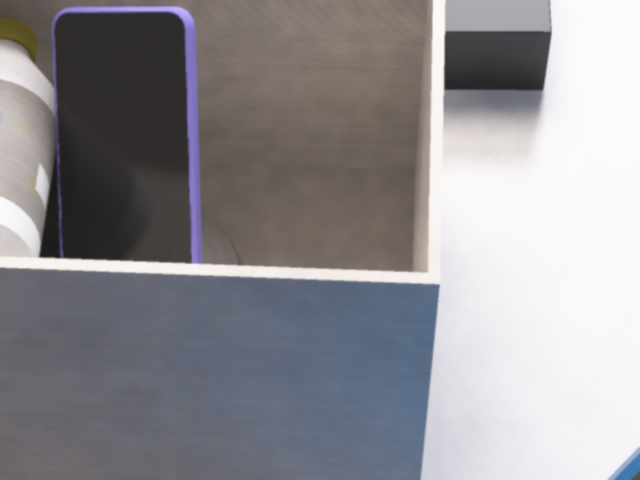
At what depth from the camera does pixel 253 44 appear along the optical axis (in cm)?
126.9

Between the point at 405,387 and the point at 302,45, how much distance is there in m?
0.203

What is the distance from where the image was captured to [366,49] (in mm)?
1269

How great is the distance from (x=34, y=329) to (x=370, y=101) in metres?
0.262

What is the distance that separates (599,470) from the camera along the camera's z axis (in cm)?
127.3

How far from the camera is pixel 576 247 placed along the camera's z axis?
1339 mm

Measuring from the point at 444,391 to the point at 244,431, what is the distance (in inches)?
5.60

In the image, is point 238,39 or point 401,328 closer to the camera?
point 401,328

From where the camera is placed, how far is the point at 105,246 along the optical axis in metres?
1.194

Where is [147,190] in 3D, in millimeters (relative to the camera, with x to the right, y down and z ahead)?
(-77, -22, 1182)

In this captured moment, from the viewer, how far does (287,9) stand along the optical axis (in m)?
1.244

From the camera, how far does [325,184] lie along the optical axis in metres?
1.353

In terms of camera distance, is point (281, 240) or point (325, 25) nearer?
point (325, 25)

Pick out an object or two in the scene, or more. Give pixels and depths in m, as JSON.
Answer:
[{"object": "phone", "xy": [127, 134], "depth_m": 1.182}]

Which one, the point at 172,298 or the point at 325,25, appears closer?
the point at 172,298

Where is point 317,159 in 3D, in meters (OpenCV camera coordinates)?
(-0.001, -0.041, 1.353)

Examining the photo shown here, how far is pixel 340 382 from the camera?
3.762 ft

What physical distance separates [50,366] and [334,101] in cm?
24.0
